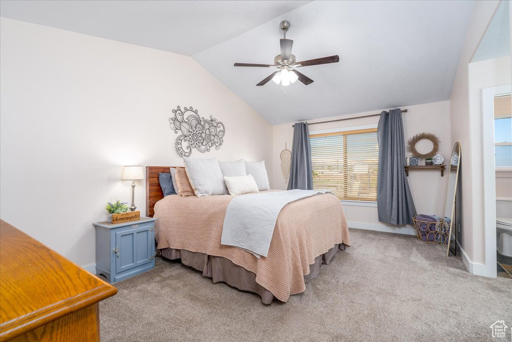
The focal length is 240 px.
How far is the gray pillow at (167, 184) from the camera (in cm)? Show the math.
Endpoints: (163, 172), (168, 195)
Physical span ~ 31.2 cm
Span in the image = sqrt((168 - 163)**2 + (195 - 172)**2) = 24 px
Distance = focal length * physical span / span in the image = 240 * 31.2 / 24 = 312.0 cm
